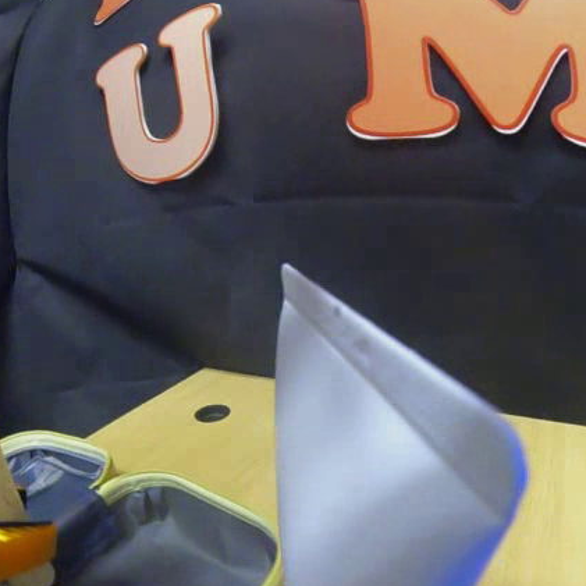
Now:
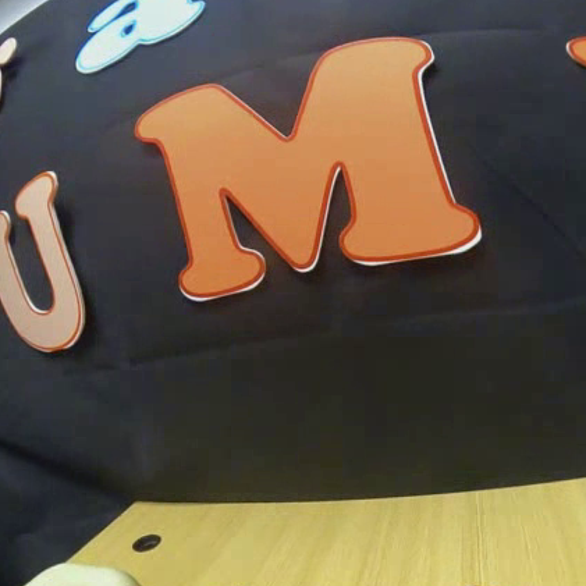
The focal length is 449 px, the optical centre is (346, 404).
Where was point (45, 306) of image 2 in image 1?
[165, 133]
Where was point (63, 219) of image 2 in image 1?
[216, 48]
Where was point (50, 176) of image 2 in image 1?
[213, 7]
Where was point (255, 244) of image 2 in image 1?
[453, 95]
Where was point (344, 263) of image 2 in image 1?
[551, 136]
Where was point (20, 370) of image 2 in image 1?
[110, 207]
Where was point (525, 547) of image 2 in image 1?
out of view
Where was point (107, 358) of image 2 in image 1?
[227, 193]
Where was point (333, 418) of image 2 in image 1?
[483, 307]
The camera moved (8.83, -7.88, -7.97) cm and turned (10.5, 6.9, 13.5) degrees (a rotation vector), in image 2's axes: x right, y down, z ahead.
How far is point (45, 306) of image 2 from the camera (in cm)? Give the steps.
In image 1: (165, 133)
Lens distortion: too large to triangulate
Estimated depth ≈ 56.7 cm
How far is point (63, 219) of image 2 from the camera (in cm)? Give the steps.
In image 1: (216, 48)
Lens distortion: too large to triangulate
Estimated depth ≈ 49.2 cm
